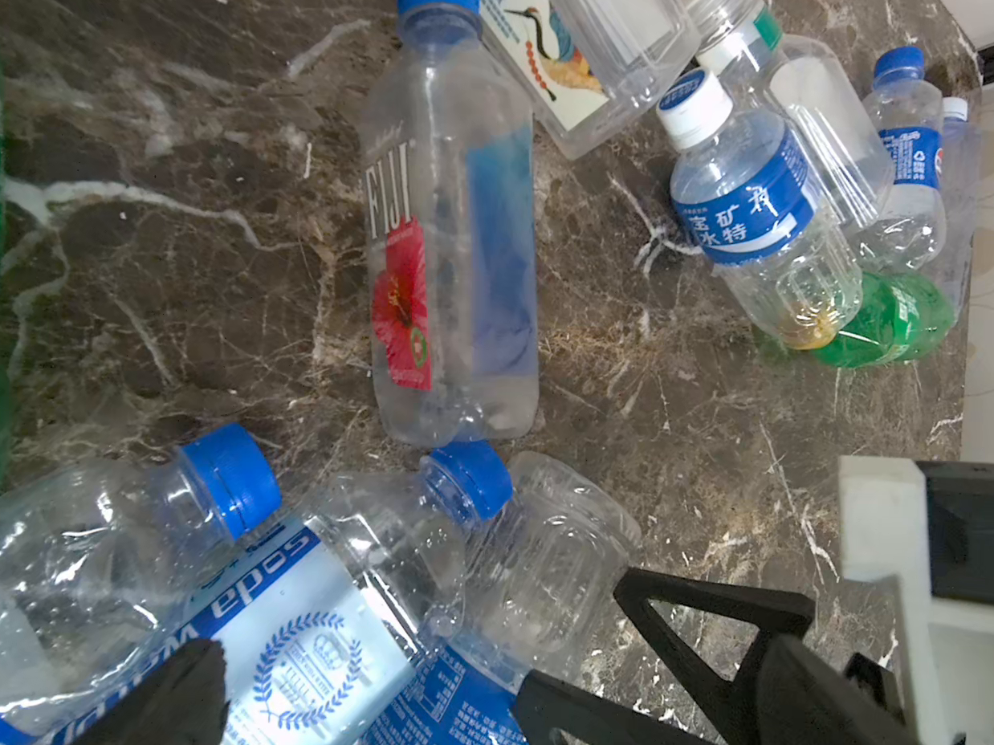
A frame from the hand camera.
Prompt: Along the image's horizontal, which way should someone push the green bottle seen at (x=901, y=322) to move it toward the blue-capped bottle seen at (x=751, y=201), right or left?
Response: left

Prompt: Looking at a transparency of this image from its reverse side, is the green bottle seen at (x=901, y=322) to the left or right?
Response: left

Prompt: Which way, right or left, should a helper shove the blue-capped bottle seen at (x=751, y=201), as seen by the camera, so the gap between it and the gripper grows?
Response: right

